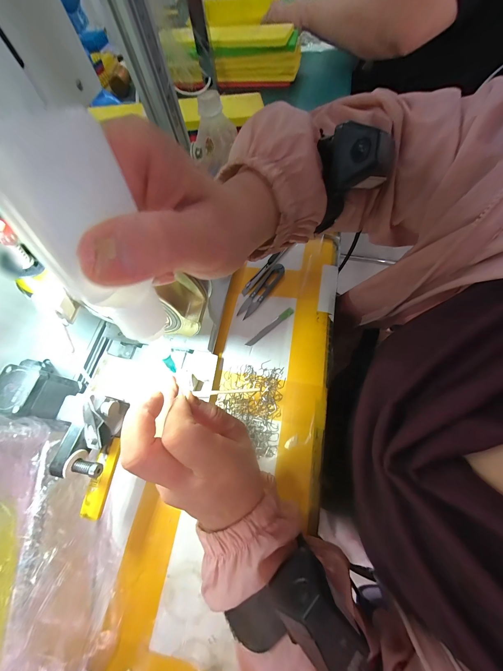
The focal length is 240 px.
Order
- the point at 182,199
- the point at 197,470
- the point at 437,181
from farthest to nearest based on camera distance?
1. the point at 437,181
2. the point at 197,470
3. the point at 182,199

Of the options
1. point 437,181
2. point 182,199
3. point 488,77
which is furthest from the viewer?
point 488,77

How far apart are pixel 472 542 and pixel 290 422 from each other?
6.46 inches

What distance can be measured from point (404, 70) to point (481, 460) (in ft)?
2.74

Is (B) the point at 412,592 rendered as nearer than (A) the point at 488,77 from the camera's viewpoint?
Yes

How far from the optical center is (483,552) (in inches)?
5.29

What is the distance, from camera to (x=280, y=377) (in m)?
0.30

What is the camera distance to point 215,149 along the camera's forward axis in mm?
336

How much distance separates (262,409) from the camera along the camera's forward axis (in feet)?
0.95

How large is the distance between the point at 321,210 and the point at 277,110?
0.07 m

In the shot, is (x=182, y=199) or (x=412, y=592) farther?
(x=412, y=592)

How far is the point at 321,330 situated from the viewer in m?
0.32

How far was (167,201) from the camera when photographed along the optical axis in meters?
0.10

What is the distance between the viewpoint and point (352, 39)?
0.51m

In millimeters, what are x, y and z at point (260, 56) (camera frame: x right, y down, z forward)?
(20, -598, 515)

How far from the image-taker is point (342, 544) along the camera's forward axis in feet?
1.26

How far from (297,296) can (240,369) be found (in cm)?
13.6

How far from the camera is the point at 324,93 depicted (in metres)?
0.62

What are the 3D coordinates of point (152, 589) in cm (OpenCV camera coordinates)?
(-9.8, 25.2, 23.9)

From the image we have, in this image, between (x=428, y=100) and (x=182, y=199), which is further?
(x=428, y=100)

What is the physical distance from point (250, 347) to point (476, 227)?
24.2 centimetres

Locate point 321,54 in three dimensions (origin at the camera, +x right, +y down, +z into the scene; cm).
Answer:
(17.2, -68.9, 58.9)

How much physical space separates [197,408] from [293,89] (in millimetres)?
834
